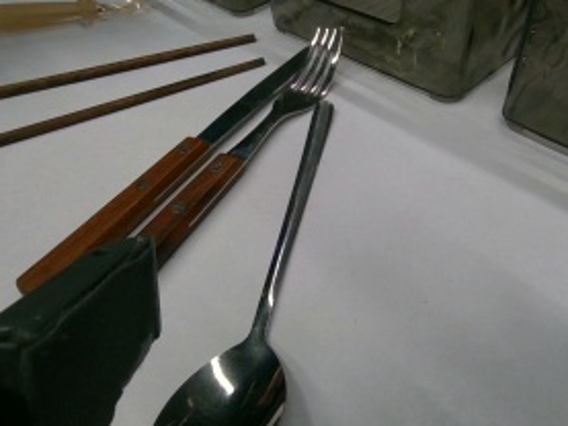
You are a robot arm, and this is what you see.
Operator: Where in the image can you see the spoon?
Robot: (245, 375)
